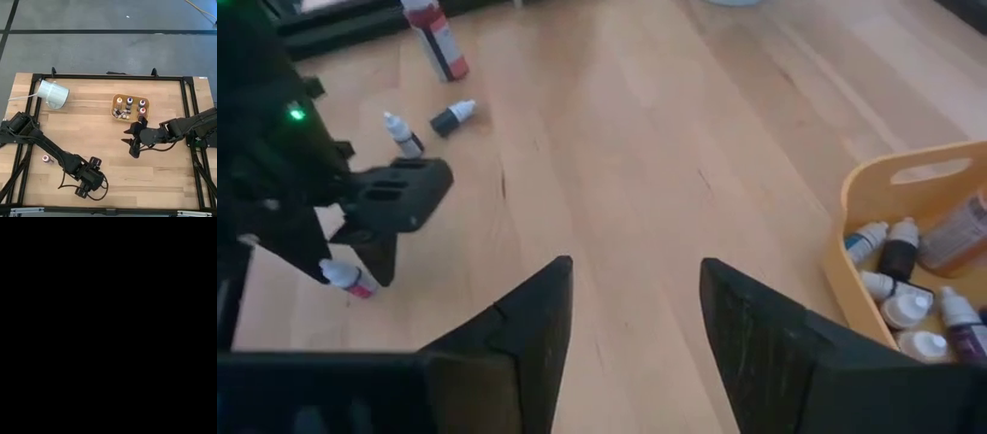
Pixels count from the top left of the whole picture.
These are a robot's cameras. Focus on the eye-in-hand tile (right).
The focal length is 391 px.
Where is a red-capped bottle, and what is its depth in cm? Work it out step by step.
Location: (437, 42)
Edge pixels: (423, 44), (450, 30)
Size in the image = √((450 - 423)² + (44 - 30)²) = 30 px
Real size ≈ 2.9 cm
Depth = focal length × real size / size in the image = 391 × 2.9 / 30 = 37.8 cm
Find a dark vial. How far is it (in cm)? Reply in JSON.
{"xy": [451, 117], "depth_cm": 37.9}
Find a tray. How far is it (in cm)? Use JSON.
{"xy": [873, 193], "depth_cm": 24.6}
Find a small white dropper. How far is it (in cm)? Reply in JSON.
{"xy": [400, 133], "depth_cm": 35.1}
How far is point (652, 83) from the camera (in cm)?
39.1
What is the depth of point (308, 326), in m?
0.301
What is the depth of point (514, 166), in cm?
35.8
